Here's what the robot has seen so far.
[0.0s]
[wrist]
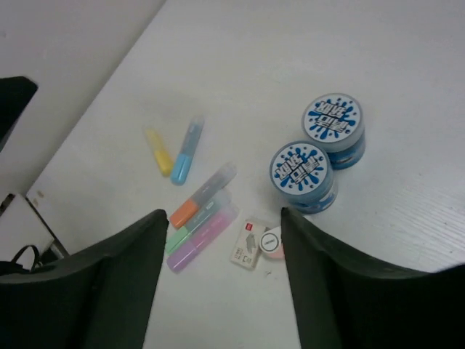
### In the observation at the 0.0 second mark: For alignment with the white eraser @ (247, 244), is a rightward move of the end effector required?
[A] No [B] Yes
[B]

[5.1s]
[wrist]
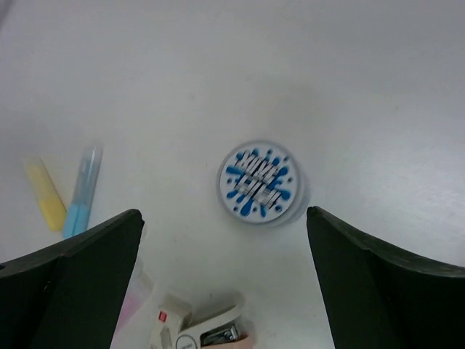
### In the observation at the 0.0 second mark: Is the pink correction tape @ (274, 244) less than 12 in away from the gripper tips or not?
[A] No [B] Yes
[B]

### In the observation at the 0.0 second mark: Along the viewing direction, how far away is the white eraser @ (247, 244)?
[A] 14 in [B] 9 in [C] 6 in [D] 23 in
[A]

